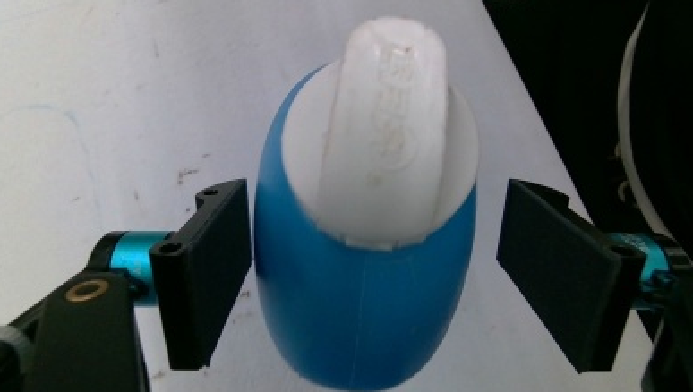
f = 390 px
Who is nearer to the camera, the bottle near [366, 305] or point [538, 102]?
bottle near [366, 305]
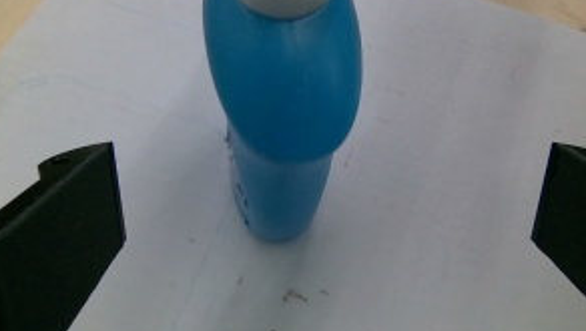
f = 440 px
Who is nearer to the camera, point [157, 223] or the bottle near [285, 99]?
bottle near [285, 99]
